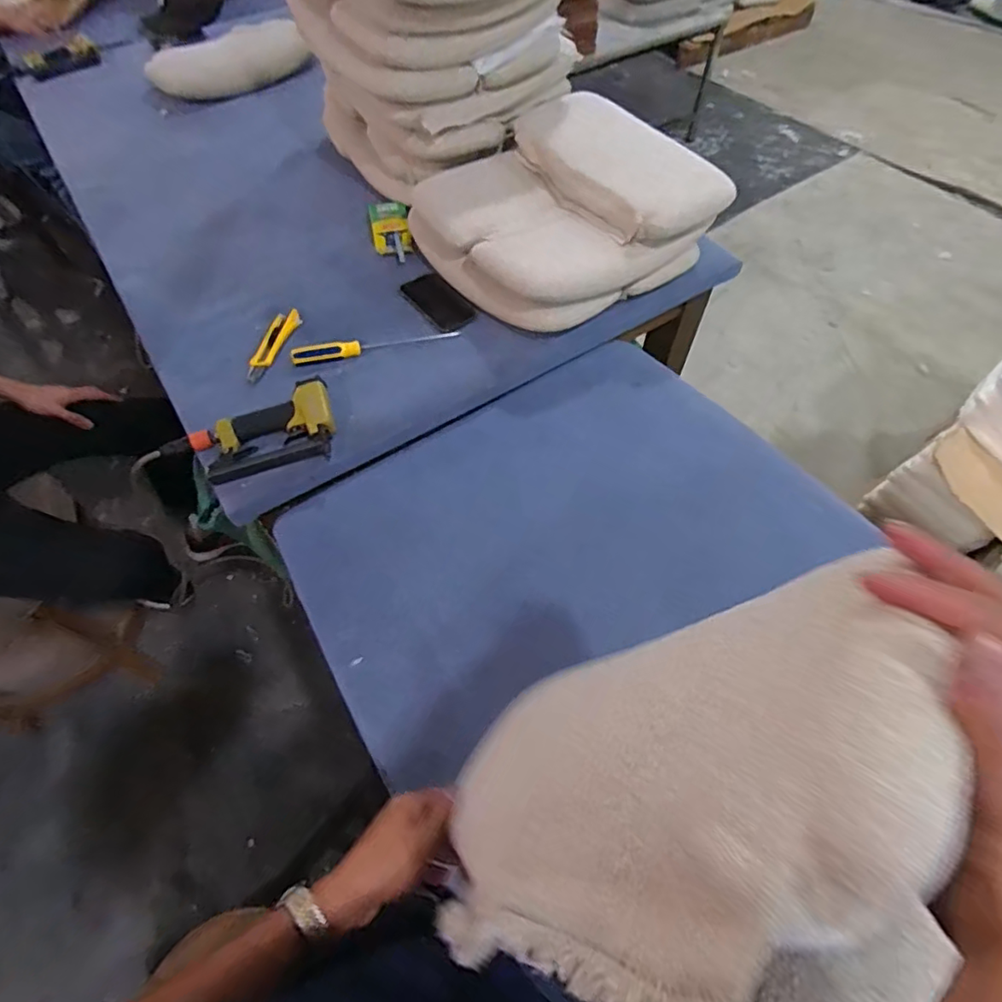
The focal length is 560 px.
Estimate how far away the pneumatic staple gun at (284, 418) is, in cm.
87.6
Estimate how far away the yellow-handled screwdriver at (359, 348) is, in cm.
99.2
